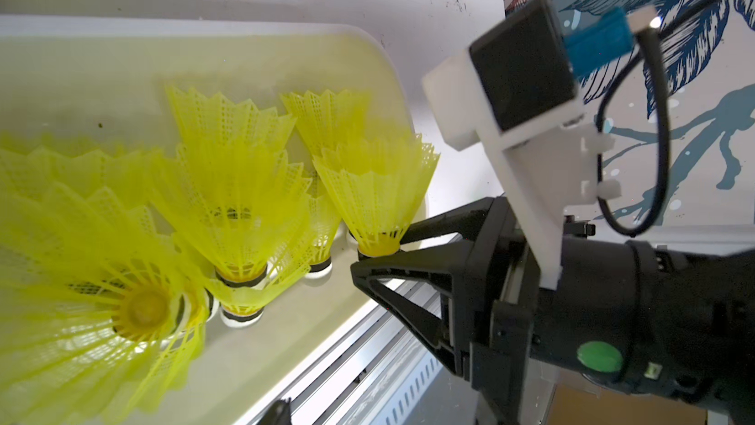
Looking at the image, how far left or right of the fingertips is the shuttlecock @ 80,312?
119 mm left.
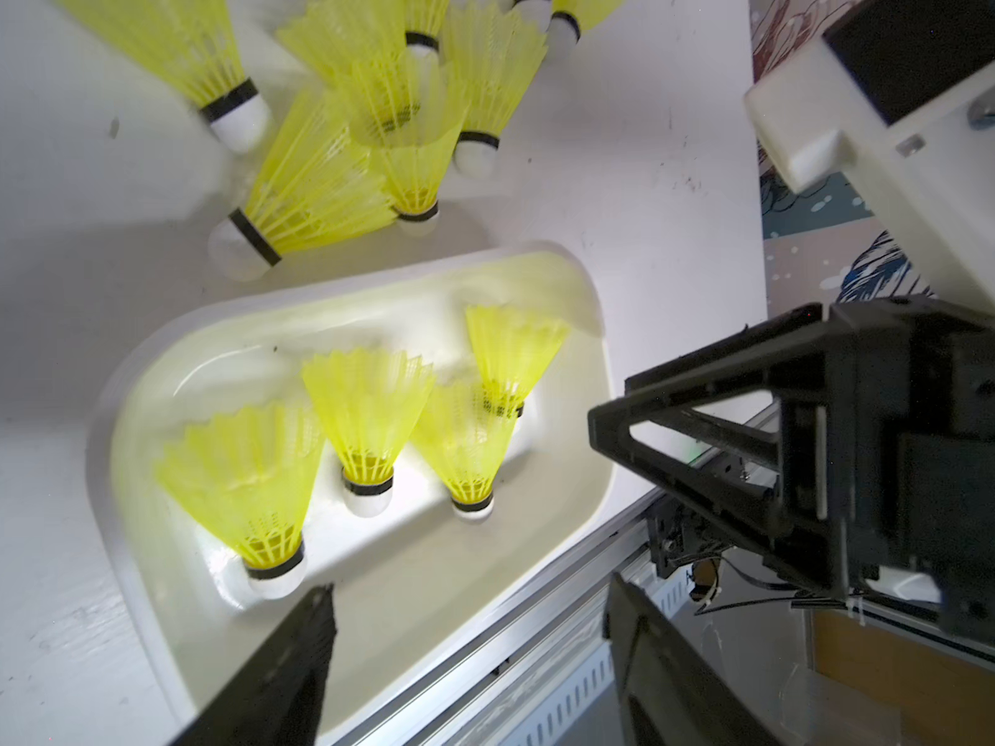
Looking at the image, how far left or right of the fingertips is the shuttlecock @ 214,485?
103 mm left.
